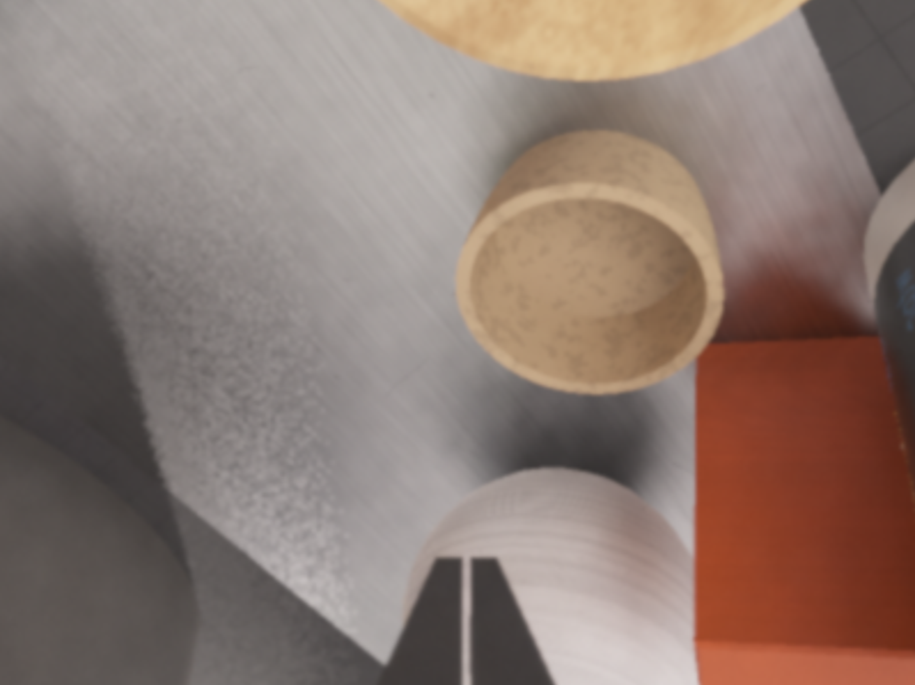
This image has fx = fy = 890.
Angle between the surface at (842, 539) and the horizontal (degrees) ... 90 degrees
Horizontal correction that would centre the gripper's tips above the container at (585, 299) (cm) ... 1.0 centimetres
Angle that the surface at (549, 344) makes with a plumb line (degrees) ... 5 degrees
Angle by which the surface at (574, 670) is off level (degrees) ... 49 degrees
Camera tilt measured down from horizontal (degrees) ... 47 degrees
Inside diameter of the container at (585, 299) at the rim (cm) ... 4.3 centimetres
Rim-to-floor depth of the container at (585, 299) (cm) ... 1.9 centimetres
